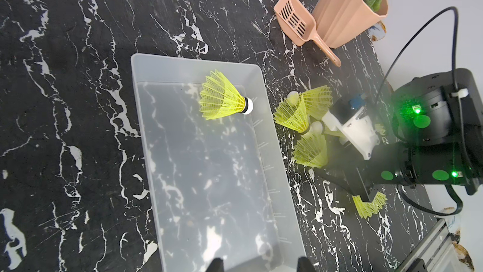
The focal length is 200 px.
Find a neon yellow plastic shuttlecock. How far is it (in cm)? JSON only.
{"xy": [223, 101], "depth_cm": 27.0}
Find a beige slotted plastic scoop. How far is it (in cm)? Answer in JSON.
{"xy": [295, 18], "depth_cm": 47.0}
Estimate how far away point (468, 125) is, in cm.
21.0
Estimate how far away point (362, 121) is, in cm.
30.2
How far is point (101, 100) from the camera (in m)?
0.25
